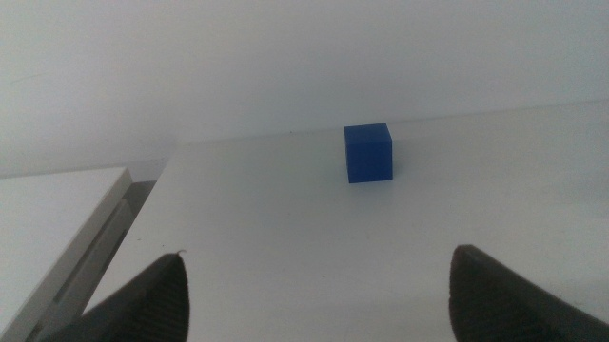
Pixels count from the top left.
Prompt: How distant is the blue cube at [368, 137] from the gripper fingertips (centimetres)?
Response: 38.5

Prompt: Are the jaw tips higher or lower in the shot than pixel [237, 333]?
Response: higher

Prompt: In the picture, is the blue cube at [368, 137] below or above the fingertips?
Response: above

